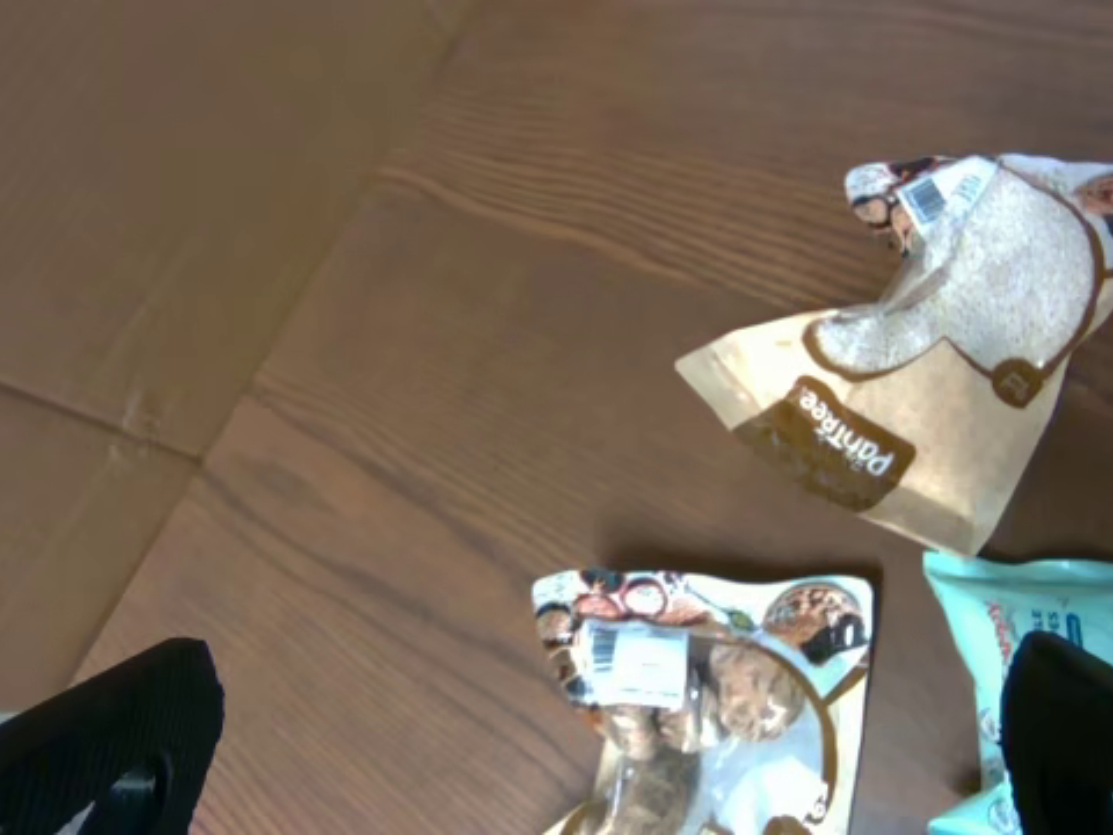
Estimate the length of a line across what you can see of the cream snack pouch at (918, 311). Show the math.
Actual span ≈ 18.6 cm
Opposite edges: (808, 490), (1014, 157)
Span in the image = √((1014 - 808)² + (490 - 157)²) = 392 px
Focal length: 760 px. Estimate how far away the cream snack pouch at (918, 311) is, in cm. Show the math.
Distance from the camera = focal length · actual span / span in the image = 760 · 18.6 / 392 = 36.1 cm
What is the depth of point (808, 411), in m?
0.37
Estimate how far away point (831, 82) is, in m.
0.45
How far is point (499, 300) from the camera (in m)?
0.50
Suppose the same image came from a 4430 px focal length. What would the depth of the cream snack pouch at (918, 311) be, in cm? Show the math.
Distance from the camera = focal length · actual span / span in the image = 4430 · 18.6 / 392 = 210.2 cm
